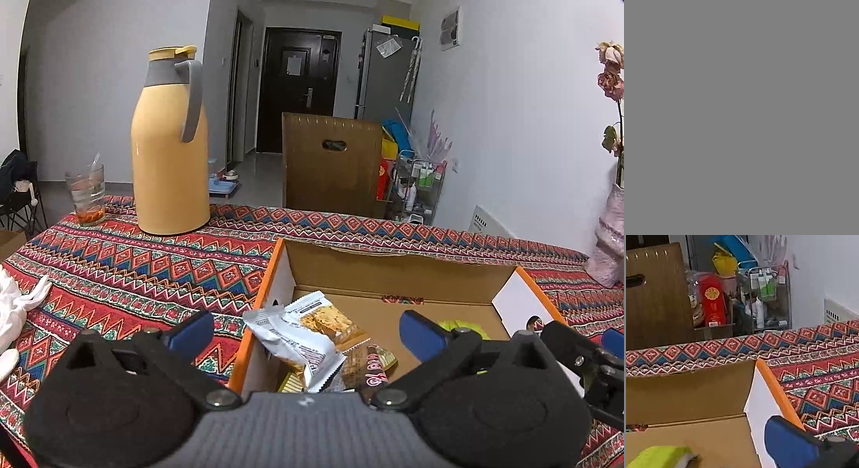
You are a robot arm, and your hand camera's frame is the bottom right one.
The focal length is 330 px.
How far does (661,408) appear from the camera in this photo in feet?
1.174

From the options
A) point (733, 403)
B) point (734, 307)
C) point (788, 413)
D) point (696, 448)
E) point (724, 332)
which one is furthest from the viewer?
point (734, 307)

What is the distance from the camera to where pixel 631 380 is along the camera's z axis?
13.40 inches

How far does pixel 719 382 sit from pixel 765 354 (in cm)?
20.2

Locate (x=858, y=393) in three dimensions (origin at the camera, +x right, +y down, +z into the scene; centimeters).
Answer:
(15.1, 5.4, 40.9)

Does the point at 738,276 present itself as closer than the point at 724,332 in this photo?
No

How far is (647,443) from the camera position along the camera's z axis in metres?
0.338

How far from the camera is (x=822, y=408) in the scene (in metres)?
0.385

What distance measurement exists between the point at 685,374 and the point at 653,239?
4.476 m

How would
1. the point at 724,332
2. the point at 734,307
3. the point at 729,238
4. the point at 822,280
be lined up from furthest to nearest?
1. the point at 729,238
2. the point at 734,307
3. the point at 724,332
4. the point at 822,280

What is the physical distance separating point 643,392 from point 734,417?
0.107m

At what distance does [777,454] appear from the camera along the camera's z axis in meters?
0.123

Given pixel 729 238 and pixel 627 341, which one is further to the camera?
pixel 729 238

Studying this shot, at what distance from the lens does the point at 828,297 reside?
147.9cm

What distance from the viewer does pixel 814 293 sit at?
1652mm

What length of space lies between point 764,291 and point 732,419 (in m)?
1.589

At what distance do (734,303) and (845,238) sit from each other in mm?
1048

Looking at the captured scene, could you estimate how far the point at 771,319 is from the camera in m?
2.116

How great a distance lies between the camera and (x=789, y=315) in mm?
2093

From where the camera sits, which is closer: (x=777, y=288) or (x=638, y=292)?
(x=638, y=292)

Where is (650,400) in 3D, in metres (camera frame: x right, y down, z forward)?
(-0.100, 0.054, 0.352)

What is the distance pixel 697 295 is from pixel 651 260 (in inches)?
29.26

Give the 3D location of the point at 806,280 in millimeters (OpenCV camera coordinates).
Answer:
(352, -367, 1716)
